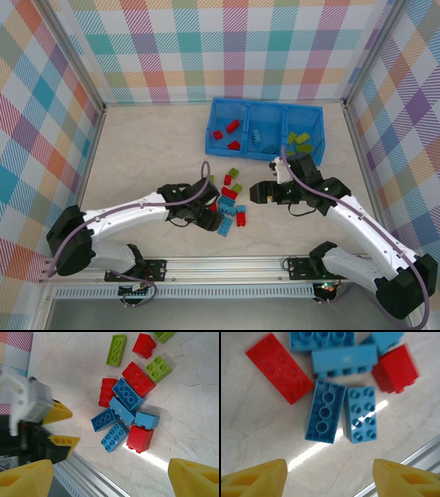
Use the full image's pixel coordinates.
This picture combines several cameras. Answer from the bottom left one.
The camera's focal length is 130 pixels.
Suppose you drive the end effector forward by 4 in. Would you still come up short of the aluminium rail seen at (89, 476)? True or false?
True
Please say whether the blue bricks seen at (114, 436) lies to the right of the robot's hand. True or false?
True
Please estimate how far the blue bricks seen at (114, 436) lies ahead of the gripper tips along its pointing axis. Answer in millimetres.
159 mm
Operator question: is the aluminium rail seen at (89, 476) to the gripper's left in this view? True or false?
True
